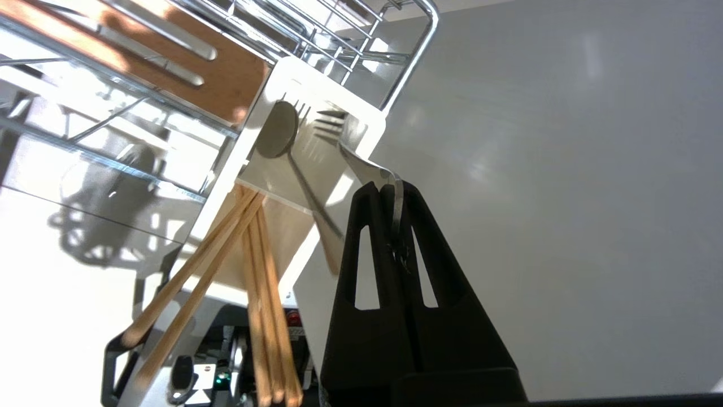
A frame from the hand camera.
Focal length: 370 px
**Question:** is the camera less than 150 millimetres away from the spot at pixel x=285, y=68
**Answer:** Nope.

